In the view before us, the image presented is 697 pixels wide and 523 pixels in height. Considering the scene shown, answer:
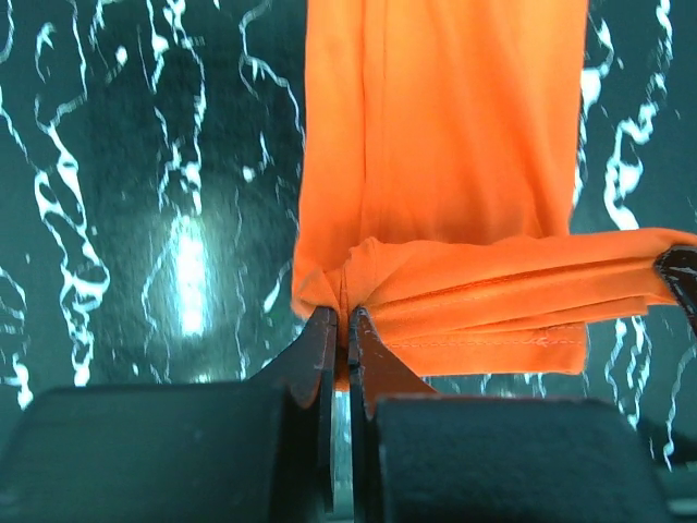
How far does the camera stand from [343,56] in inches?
8.66

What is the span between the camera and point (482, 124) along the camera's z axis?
0.232 meters

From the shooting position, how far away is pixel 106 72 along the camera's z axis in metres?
0.227

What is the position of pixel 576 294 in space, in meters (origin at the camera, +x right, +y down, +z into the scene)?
(0.092, 0.012, 0.171)

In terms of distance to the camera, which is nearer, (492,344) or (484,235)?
(492,344)

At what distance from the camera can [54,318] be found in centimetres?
24.1

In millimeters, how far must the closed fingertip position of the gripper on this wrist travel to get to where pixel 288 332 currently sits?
114

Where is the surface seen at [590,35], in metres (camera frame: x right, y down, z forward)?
(0.143, -0.137, 0.250)

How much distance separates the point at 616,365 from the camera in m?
0.281

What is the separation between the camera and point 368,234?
0.719 feet

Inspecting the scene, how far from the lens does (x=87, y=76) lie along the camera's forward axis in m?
0.226

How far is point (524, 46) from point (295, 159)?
14.1 cm

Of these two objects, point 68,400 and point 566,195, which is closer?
point 68,400

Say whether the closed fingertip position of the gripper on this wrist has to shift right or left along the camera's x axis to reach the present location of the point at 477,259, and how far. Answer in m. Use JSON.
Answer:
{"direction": "right", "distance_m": 0.051}

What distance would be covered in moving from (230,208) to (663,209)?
10.68 inches

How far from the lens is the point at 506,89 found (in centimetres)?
23.0

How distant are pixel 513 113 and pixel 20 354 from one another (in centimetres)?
31.1

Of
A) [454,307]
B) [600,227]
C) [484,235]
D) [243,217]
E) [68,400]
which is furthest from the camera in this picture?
[600,227]

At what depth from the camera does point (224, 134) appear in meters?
0.237

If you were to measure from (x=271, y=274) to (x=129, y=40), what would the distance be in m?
0.147

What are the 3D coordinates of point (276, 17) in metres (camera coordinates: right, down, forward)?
(-0.041, -0.136, 0.231)

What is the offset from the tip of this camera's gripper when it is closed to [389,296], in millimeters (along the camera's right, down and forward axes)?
(16, -8, 5)

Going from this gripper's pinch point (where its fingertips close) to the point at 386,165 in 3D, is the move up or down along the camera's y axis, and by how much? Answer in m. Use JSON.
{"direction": "up", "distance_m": 0.073}

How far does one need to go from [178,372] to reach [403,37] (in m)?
0.227

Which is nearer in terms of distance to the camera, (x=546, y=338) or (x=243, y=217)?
(x=546, y=338)

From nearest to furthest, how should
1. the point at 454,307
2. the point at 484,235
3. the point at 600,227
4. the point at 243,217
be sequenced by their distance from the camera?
1. the point at 454,307
2. the point at 484,235
3. the point at 243,217
4. the point at 600,227
